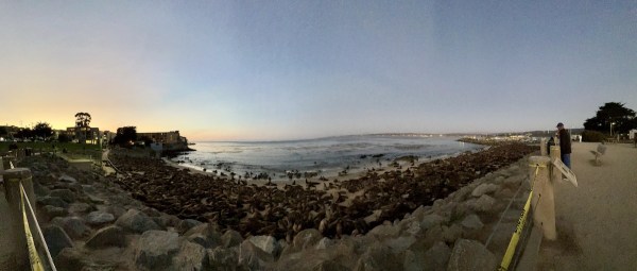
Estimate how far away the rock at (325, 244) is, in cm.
595.9
